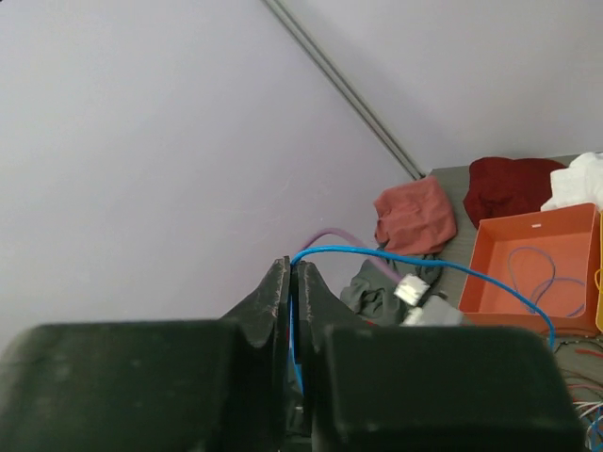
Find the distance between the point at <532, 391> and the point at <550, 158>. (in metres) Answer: 0.895 metres
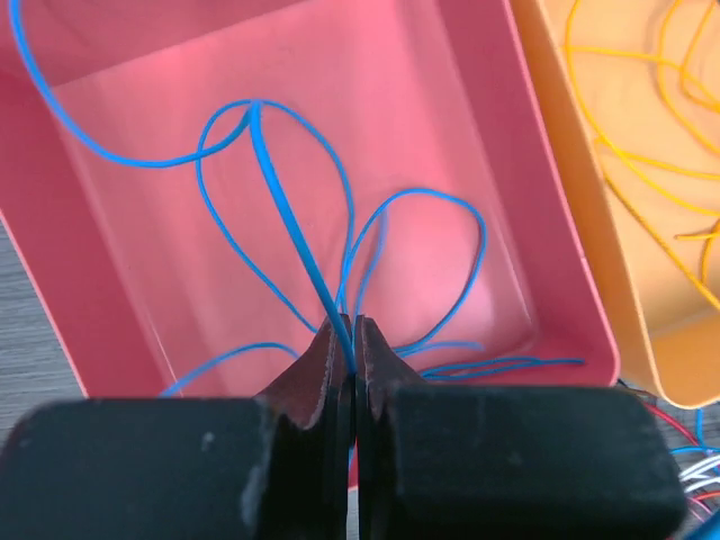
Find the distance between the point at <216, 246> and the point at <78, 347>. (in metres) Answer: 0.071 metres
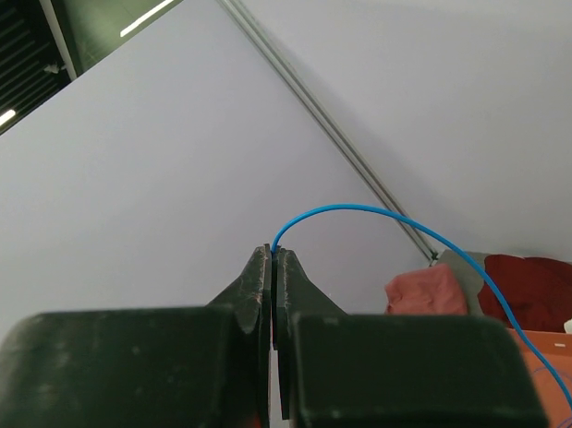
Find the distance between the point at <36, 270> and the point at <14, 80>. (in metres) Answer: 2.986 metres
